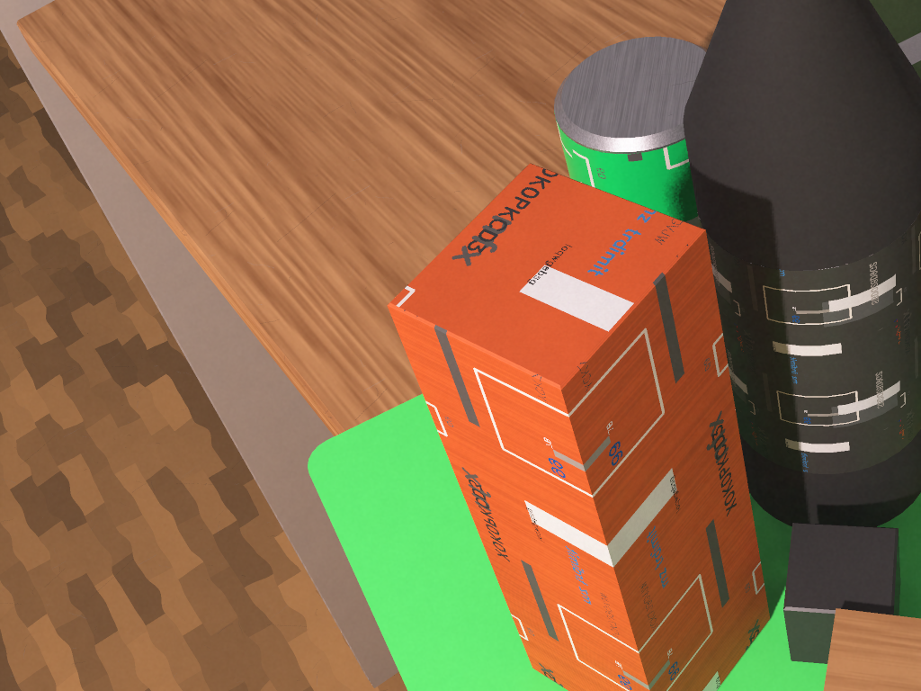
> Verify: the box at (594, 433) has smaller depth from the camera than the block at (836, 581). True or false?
True
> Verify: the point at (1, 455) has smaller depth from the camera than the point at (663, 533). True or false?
False
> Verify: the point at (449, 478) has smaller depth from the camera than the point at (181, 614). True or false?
True
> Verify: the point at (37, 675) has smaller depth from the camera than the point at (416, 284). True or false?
False
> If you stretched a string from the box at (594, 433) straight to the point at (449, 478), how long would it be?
Around 24.4 centimeters
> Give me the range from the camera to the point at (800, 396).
Around 52.7 centimeters
